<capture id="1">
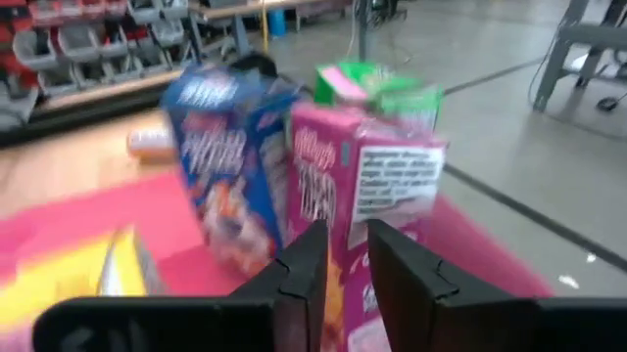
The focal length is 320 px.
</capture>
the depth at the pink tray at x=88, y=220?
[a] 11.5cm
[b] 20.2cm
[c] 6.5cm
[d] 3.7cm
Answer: [b]
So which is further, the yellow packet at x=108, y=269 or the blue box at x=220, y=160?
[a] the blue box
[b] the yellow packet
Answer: [a]
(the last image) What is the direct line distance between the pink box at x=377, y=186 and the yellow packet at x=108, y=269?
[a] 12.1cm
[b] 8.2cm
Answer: [b]
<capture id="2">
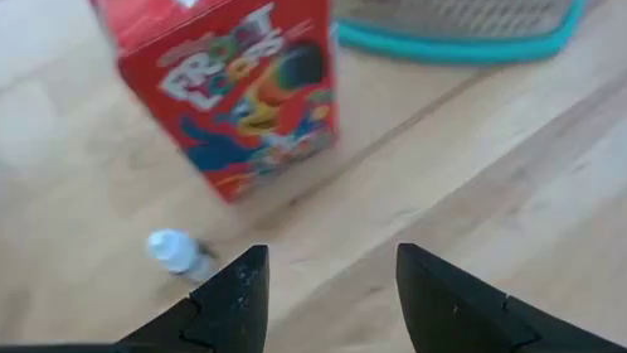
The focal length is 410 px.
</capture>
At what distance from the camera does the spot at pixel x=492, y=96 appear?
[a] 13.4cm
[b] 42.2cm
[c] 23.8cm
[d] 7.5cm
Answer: [c]
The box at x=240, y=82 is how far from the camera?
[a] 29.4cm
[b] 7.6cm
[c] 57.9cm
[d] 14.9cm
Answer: [d]
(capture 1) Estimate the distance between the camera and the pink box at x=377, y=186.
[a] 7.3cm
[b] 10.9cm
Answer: [b]
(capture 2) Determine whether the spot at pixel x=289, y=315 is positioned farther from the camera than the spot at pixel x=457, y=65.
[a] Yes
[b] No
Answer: [b]
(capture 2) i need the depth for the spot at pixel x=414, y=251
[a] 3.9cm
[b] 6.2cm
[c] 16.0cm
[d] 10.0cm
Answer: [d]
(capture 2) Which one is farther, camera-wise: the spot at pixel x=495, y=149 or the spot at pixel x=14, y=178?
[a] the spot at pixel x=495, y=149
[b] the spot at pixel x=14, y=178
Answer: [b]
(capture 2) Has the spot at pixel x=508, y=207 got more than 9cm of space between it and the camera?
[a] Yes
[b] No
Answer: [a]
